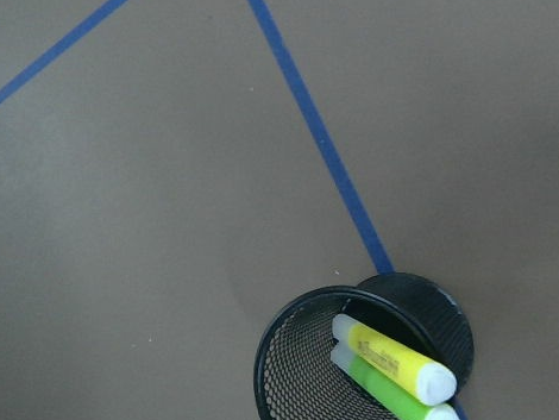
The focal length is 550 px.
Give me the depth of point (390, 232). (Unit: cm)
32.2 cm
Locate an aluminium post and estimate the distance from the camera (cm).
no aluminium post in this image
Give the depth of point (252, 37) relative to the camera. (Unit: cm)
36.2 cm
